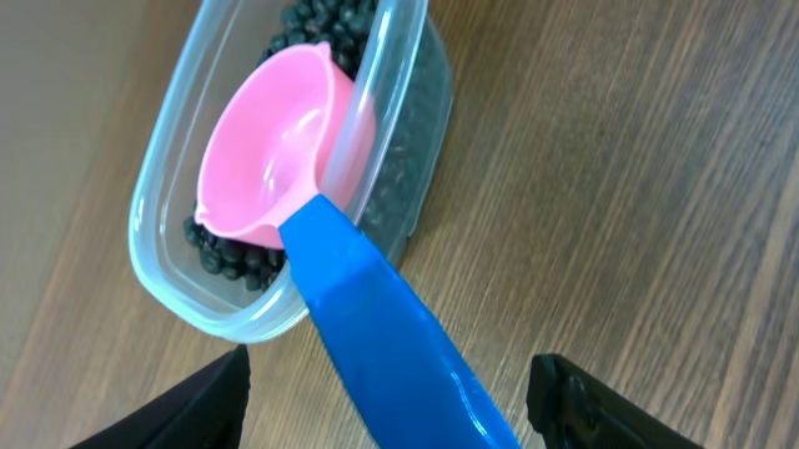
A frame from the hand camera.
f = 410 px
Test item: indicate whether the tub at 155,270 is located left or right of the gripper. Left.
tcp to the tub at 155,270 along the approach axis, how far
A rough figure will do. 0.07 metres.
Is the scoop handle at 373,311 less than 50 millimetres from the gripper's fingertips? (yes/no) Yes.
